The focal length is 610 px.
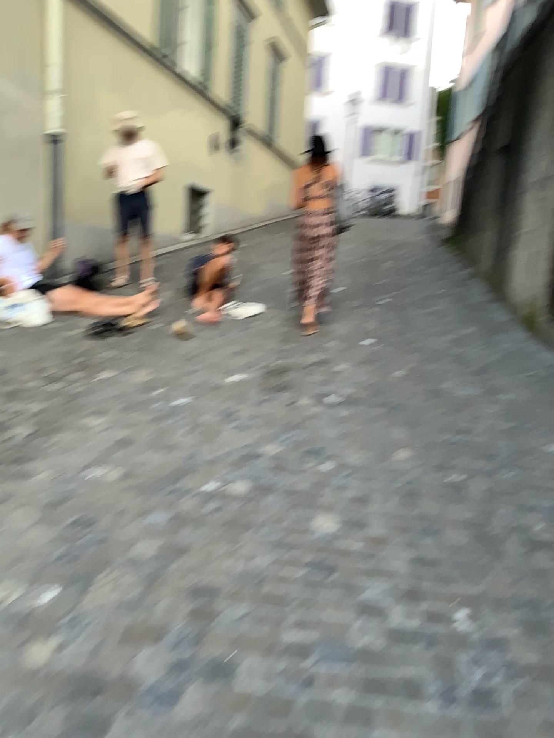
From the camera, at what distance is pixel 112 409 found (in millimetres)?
3287

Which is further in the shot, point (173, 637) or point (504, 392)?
point (504, 392)

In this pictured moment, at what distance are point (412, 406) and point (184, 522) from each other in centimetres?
197

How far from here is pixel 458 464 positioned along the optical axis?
9.98 ft

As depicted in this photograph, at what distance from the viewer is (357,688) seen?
1.63 meters

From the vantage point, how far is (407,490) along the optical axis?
275 centimetres

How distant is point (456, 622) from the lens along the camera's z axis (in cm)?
192

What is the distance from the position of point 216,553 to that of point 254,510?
0.32 metres

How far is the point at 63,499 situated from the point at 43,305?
9.52 ft

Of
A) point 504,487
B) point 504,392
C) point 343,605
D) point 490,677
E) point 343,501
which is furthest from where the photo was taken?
point 504,392

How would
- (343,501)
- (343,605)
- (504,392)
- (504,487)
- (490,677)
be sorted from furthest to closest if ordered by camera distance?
(504,392), (504,487), (343,501), (343,605), (490,677)

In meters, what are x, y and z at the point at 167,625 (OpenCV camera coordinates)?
(-0.31, 0.77, 1.78)

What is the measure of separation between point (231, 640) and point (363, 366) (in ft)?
10.0

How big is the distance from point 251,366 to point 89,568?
2376 mm

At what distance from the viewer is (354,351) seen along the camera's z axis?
4941 millimetres

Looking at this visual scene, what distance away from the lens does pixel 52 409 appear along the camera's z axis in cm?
321

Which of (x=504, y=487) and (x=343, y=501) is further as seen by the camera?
(x=504, y=487)

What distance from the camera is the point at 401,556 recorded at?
2.25 metres

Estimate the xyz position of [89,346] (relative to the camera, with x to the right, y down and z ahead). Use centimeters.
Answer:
(-129, -10, 426)

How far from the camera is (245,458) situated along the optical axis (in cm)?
289

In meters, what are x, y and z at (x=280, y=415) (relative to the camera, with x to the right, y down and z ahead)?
(0.02, 0.31, 3.46)

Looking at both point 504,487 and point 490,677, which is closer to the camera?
point 490,677

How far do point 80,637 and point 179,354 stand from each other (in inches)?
106
